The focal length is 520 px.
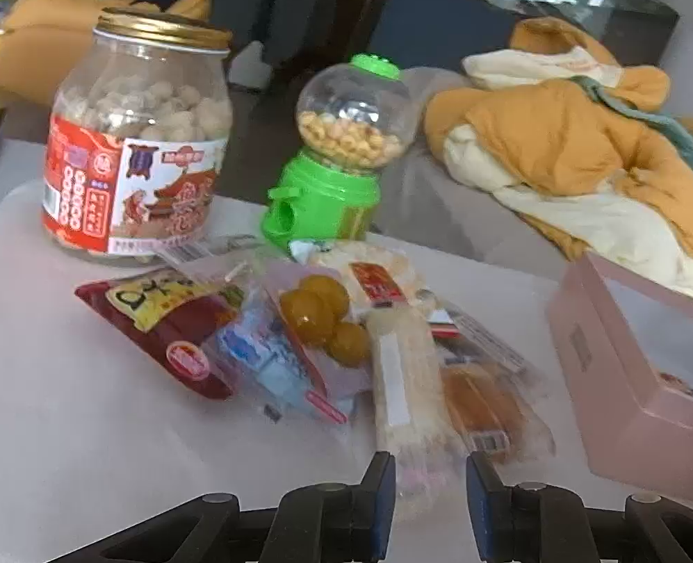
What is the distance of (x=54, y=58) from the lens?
1.164m

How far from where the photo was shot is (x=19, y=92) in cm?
124.2

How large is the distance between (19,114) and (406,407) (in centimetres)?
160.3

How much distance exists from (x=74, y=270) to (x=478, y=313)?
11.04 inches

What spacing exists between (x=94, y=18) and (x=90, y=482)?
139.3 cm

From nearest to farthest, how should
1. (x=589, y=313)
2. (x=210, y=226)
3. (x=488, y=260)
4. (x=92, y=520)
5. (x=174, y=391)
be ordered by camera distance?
(x=92, y=520), (x=174, y=391), (x=589, y=313), (x=210, y=226), (x=488, y=260)

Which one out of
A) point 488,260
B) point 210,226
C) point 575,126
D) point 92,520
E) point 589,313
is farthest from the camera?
point 575,126

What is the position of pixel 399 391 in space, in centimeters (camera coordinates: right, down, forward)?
(2.3, 4.8, 22.2)

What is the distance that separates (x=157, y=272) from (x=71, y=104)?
11.1 centimetres

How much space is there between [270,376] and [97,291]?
98 millimetres

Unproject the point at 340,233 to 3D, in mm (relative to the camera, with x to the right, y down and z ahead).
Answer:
(-4, -34, 372)

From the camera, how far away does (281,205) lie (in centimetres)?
37.7

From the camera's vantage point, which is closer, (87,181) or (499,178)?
(87,181)

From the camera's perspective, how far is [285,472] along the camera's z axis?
198 millimetres

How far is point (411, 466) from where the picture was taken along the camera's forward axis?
0.647 feet

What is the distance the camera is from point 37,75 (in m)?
1.195

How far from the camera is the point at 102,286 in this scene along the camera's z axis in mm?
238

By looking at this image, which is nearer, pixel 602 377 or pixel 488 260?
pixel 602 377

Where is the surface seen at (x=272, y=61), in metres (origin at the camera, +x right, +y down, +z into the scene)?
(-0.209, -0.581, 1.285)

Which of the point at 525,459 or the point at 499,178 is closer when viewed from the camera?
the point at 525,459

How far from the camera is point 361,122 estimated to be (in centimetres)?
34.3

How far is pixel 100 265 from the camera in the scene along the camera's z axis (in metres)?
0.285

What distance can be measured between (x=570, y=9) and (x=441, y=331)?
68.12 inches
